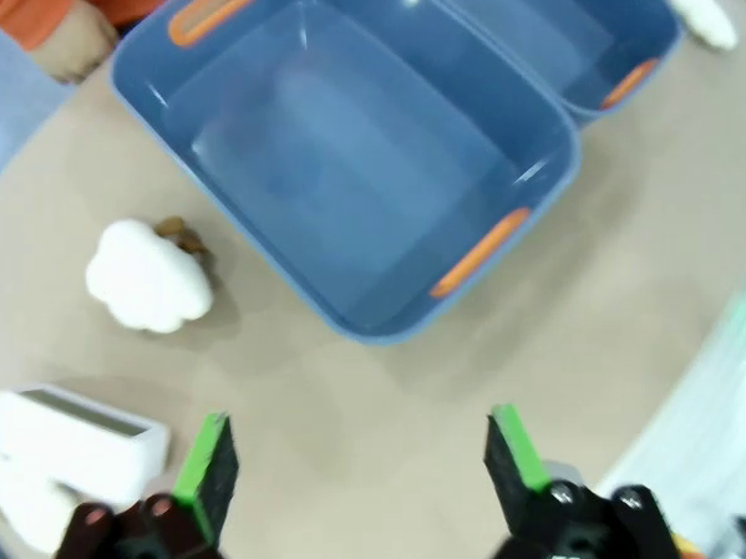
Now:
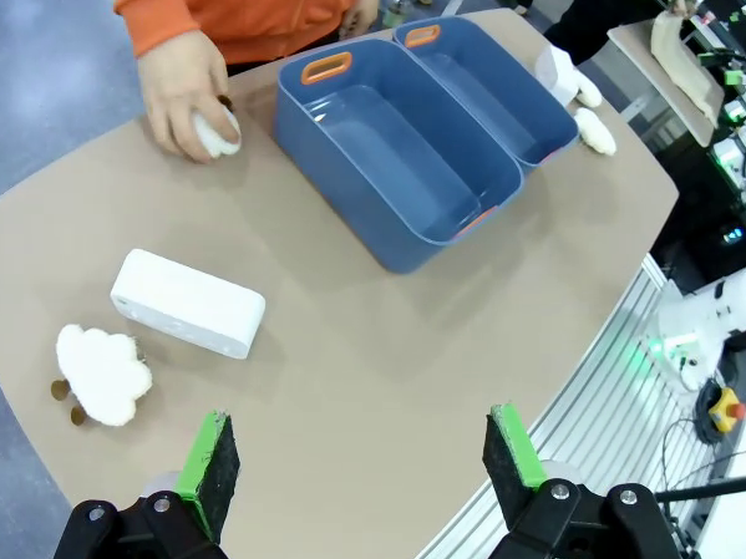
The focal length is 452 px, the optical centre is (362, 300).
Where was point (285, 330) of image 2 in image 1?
hidden
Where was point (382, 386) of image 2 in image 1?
[345, 501]
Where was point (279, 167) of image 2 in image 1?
[179, 182]
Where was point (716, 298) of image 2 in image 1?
out of view
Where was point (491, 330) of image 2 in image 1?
[524, 397]
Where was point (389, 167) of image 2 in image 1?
[351, 139]
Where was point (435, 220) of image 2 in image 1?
[432, 224]
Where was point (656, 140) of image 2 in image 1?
out of view
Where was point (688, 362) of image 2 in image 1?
out of view
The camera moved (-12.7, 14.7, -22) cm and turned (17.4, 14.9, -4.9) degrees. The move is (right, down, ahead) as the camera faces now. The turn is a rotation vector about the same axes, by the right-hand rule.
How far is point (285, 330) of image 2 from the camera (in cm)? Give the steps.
Same point in image 1: hidden, so can't triangulate
Estimated depth ~ 45.6 cm
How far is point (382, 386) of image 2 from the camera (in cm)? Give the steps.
Same point in image 1: (345, 501)
Lens distortion: too large to triangulate
Estimated depth ~ 46.8 cm
